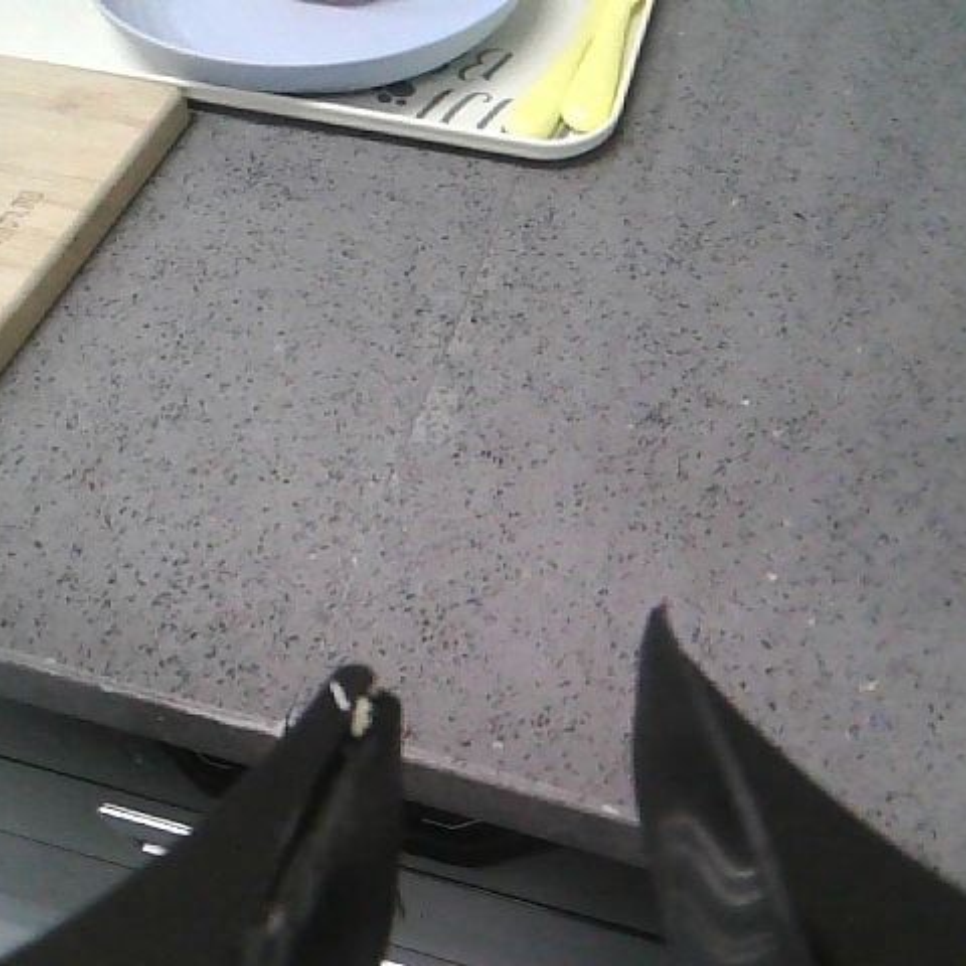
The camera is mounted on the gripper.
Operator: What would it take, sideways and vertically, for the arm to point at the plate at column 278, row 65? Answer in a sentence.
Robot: Slide 9.8 centimetres to the left and 7.9 centimetres up.
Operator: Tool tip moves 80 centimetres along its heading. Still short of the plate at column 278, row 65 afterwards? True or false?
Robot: false
